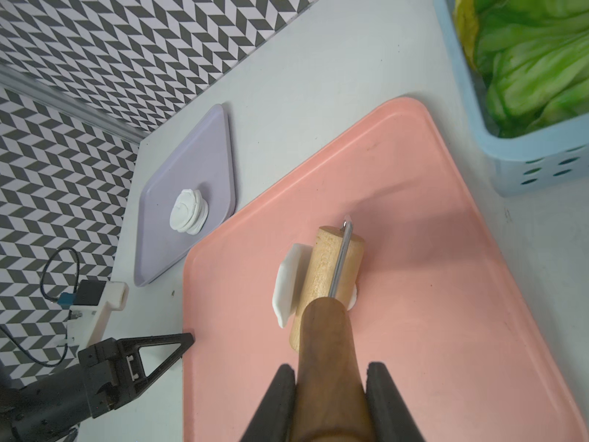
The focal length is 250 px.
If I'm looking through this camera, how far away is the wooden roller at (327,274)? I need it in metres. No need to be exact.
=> approx. 0.17m
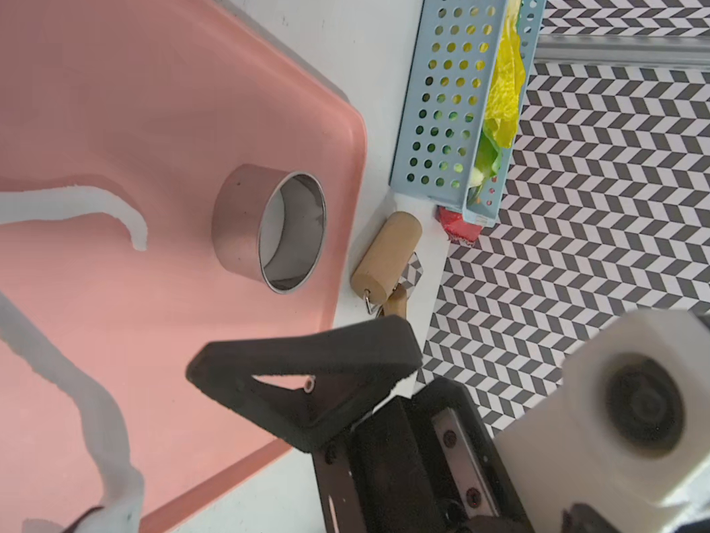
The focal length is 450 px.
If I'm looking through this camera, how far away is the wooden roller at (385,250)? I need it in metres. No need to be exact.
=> approx. 0.48m
